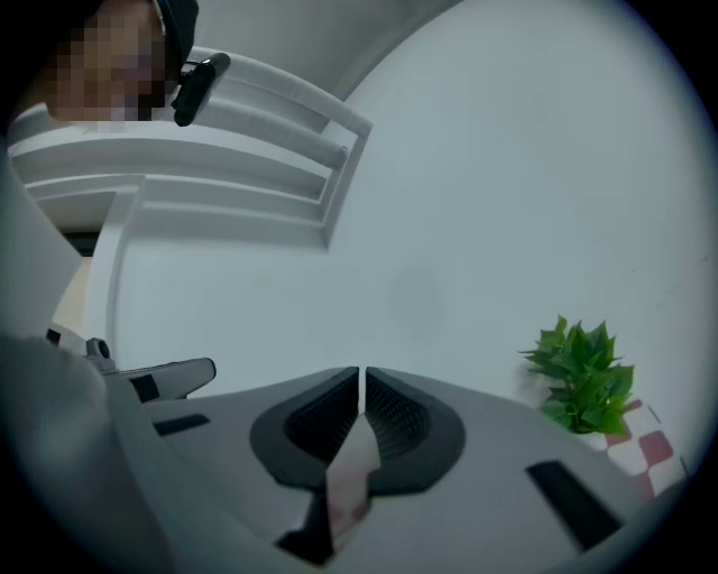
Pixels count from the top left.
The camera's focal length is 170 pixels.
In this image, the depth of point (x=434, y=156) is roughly four hundred sixty-one millimetres.
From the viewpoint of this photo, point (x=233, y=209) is six hundred eighty-seven millimetres away.
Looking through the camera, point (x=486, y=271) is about three hundred seventy-seven millimetres away.
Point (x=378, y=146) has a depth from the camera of six hundred forty-seven millimetres.
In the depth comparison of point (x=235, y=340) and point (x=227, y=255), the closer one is point (x=235, y=340).
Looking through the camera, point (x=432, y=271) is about four hundred ninety-five millimetres away.
